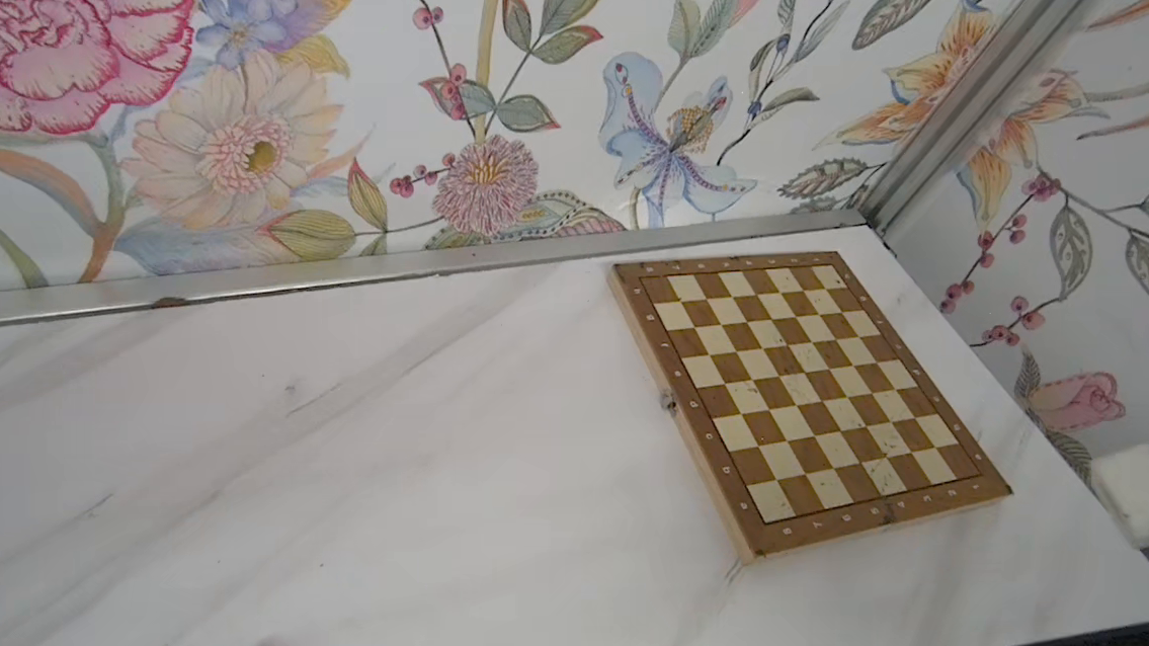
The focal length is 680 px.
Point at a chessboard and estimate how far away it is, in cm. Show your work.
Pixel: (831, 445)
Endpoints: (747, 258), (877, 527)
Size in the image = sqrt((877 - 747)**2 + (527 - 258)**2) = 299 px
Physical size ~ 23.5 cm
Distance from the camera = focal length * physical size / size in the image = 680 * 23.5 / 299 = 53.4 cm
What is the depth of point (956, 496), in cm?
49.3
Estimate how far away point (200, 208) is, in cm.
46.5
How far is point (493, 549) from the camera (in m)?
0.41
